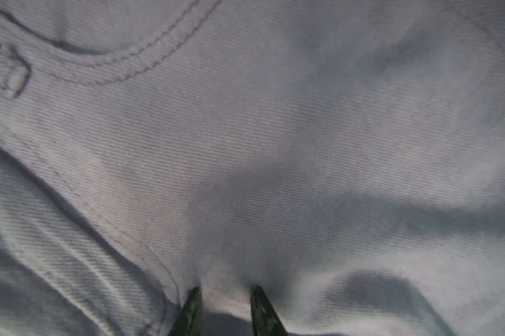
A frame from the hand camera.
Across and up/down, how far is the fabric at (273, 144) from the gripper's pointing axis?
2.4cm right and 6.3cm up
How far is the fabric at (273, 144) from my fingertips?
7.2cm
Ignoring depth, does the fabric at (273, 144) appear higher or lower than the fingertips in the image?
higher
